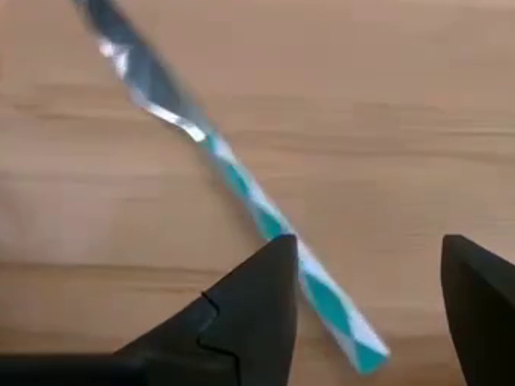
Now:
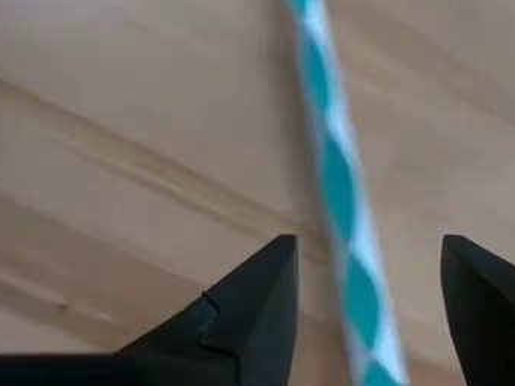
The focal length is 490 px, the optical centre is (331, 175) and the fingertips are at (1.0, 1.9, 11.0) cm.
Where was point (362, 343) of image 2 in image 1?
[341, 333]
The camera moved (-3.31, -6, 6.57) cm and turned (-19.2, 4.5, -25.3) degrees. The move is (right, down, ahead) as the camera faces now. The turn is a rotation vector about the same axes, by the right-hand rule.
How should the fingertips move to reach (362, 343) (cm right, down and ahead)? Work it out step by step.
Same point in image 1: (341, 333)
Lens distortion: small
With the camera's turn undone = (341, 333) rotated by (19.2, -4.5, 25.3) degrees = (273, 150)
Parallax in y = 150 − 343 = -193 px
Pixels from centre = 150 − 175 = -25 px
Depth = (focal length × move down − pixels from centre × move ahead) / parallax = (490 × (-6) − (-25) × 6.57) / (-193) = (-2940 − (-164.25)) / (-193) = -2775.75 / (-193) = 14.4 cm
Right of the camera = (x − centre x) × depth / focal length = (362 − 331) × 14.4 / 490 = 0.9 cm
Down from the camera = (y − centre y) × depth / focal length = (343 − 175) × 14.4 / 490 = 4.9 cm
Offset = (right, down, depth) − fingertips = (0.9, 4.9, 14.4) − (1.0, 1.9, 11.0) = (-0.1, 3.0, 3.4) cm
Between the fingers? no
